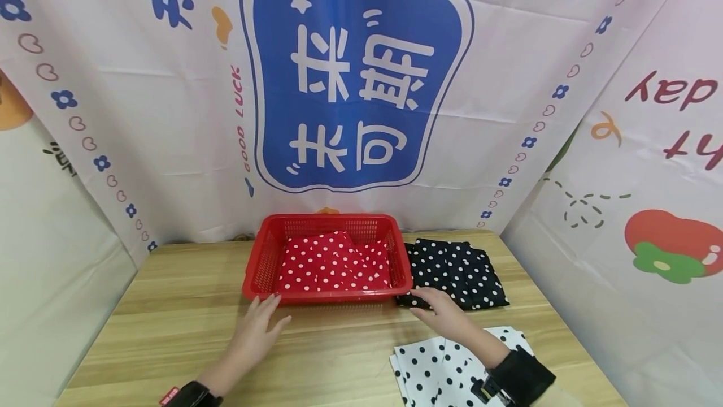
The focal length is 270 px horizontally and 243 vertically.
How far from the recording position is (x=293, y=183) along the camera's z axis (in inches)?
25.37

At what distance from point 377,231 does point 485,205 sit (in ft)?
1.180

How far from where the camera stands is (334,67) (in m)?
0.471

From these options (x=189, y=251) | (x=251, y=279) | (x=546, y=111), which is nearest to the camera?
(x=251, y=279)

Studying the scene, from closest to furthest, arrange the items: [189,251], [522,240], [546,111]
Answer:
1. [546,111]
2. [189,251]
3. [522,240]

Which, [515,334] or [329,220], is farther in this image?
[329,220]

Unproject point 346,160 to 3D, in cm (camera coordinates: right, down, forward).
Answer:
(-5.5, -11.4, 63.9)

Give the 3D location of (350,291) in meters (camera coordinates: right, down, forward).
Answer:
(-0.045, 0.222, 0.620)

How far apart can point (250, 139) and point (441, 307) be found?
19.81 inches

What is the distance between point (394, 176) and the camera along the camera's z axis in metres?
0.720

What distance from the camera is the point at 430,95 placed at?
56.1 centimetres

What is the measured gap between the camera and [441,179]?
0.735 meters

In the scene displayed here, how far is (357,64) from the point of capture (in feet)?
1.715

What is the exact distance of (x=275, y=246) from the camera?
0.697 meters

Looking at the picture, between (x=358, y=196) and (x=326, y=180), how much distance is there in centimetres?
10.5

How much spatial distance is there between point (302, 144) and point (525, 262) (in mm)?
750

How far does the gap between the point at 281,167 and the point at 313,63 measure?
0.823 ft

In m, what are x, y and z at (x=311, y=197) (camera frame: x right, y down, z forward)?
(-0.149, -0.019, 0.693)

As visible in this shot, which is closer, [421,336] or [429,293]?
[429,293]

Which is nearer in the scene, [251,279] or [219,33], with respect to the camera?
[219,33]

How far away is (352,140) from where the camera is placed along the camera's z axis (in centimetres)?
61.0

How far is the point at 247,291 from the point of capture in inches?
20.94

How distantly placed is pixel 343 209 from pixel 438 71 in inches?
16.48
